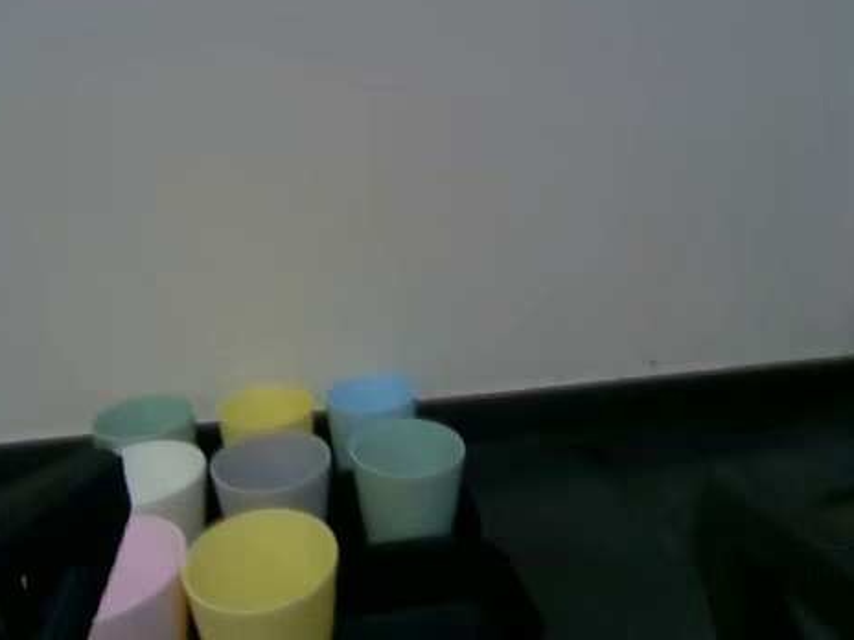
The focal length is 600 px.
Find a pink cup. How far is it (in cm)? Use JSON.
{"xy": [144, 604], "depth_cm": 26.1}
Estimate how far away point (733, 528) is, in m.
0.077
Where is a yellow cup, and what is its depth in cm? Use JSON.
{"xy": [271, 409], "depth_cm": 46.5}
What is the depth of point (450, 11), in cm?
46.3
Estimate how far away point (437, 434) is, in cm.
41.0
